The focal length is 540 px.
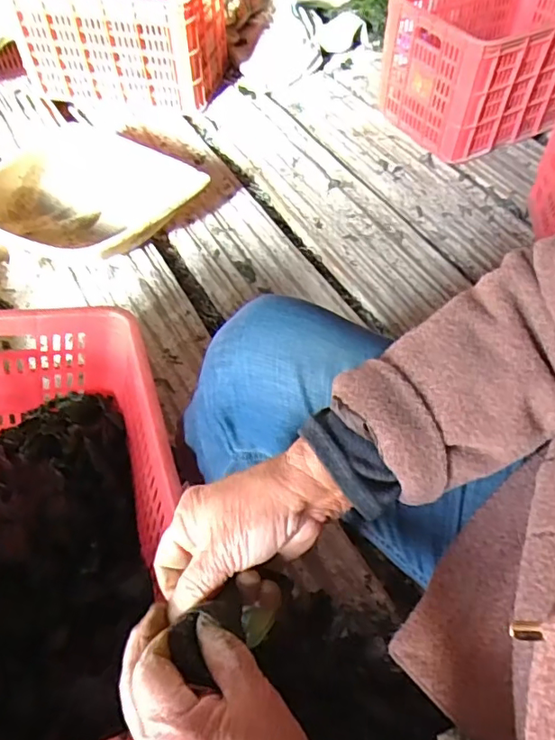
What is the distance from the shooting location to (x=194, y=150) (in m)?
1.491

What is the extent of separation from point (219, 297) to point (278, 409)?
74.1cm

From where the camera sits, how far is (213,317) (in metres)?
1.125

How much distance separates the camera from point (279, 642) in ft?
2.314

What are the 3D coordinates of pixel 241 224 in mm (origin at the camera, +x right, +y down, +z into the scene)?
(-87, -347, 1291)

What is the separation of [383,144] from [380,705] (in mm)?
1395

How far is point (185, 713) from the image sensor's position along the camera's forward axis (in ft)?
0.808

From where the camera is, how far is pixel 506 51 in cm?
126.7

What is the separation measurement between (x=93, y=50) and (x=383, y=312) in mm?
1100

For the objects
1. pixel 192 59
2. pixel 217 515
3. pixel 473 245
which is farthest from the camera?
pixel 192 59

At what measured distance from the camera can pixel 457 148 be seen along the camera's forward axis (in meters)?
1.452

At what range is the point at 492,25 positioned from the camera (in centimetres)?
169.1

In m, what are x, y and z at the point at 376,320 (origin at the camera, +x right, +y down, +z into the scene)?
(0.203, -0.102, 1.117)

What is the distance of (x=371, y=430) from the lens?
32.4 cm

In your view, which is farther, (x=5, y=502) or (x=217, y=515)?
(x=5, y=502)

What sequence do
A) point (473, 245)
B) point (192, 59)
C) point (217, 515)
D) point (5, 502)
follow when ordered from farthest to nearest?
point (192, 59), point (473, 245), point (5, 502), point (217, 515)

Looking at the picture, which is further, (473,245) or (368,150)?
(368,150)

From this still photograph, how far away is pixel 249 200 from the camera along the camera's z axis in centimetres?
135.3

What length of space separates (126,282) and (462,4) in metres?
1.330

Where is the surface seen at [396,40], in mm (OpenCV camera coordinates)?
(345, -954, 1550)

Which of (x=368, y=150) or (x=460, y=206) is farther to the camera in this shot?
(x=368, y=150)

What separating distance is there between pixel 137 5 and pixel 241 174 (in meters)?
0.476

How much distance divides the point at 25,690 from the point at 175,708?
546 millimetres
